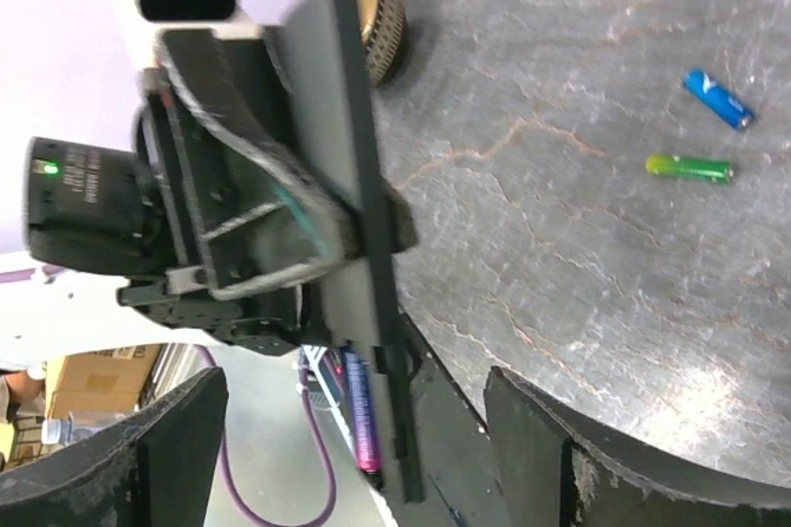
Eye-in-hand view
- How far is it from the fingertips to the blue battery @ [701, 85] in centimeters?
- 26.1 cm
- Which one's closer to my fingers, the blue-and-purple battery @ [355, 369] or the green battery @ [666, 165]?
- the blue-and-purple battery
